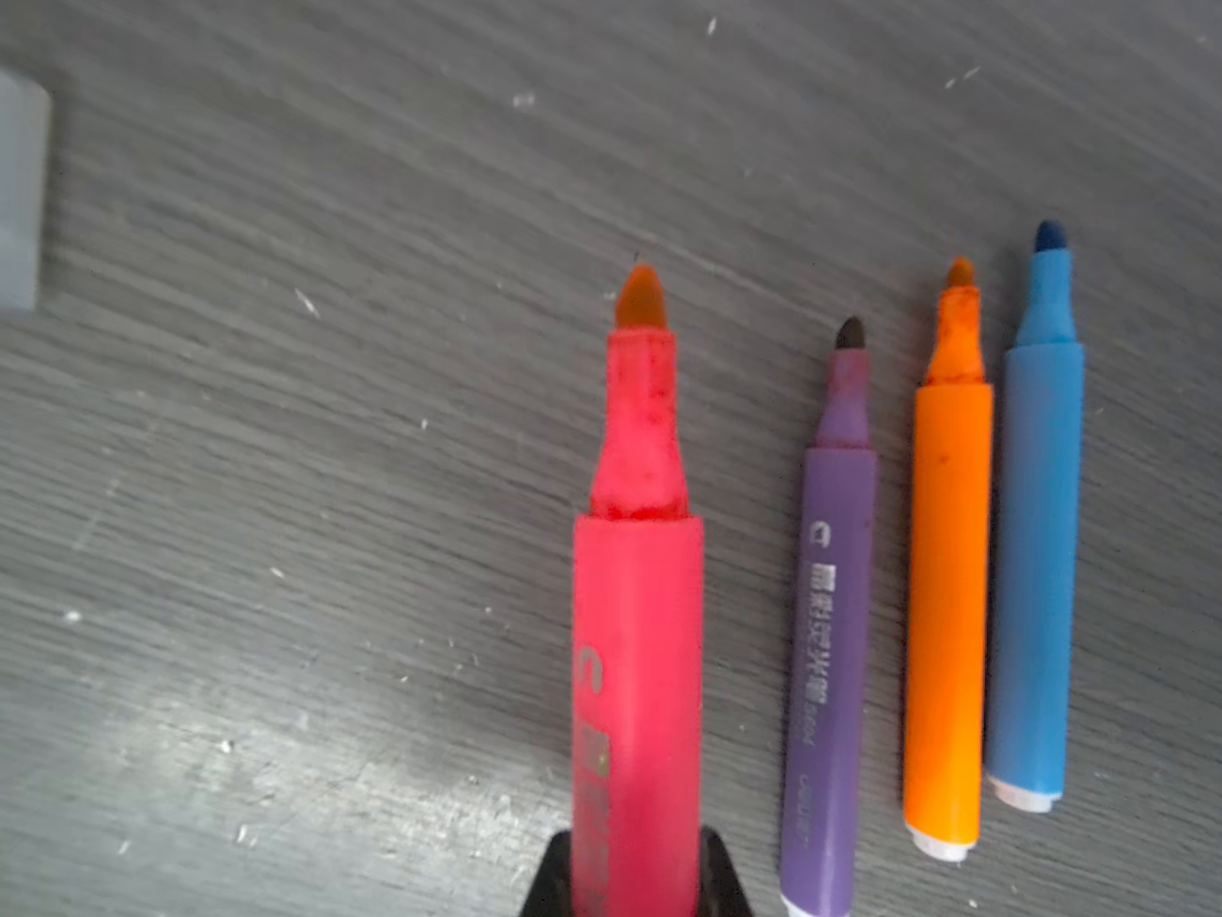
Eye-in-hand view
In terms of distance to the camera, which is greater: the purple pen at (838, 458) or the bright pink pen at (638, 540)?
A) the purple pen
B) the bright pink pen
=> A
How long is it, the orange marker pen at (951, 454)?
A) 3.1 cm
B) 4.9 cm
C) 7.8 cm
D) 12.3 cm
=> D
How far does the camera sit from the orange marker pen at (951, 454)?
A) 59.4 cm
B) 6.4 cm
C) 13.5 cm
D) 28.3 cm
=> C
